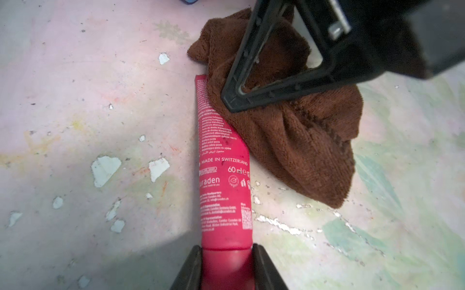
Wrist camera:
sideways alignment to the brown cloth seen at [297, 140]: 4 centimetres to the right
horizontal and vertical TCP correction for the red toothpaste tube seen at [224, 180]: 0 centimetres to the left, then 3 centimetres up
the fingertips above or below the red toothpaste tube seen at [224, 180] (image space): below
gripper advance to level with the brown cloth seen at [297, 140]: 3 centimetres
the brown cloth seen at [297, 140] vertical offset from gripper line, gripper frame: 5 centimetres up
